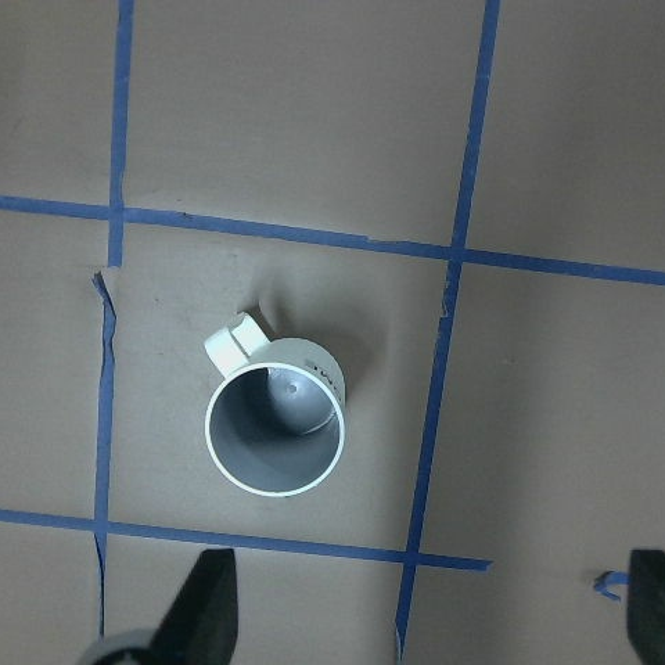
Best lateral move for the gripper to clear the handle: right.
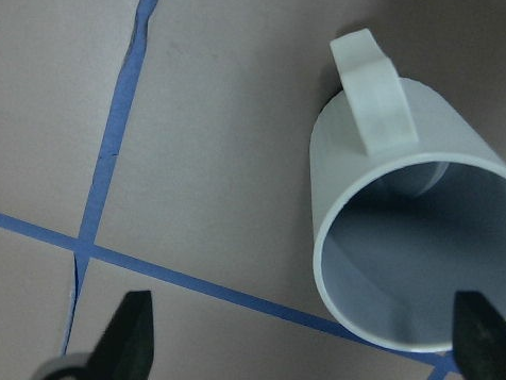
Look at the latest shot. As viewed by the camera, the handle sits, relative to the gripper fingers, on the right.
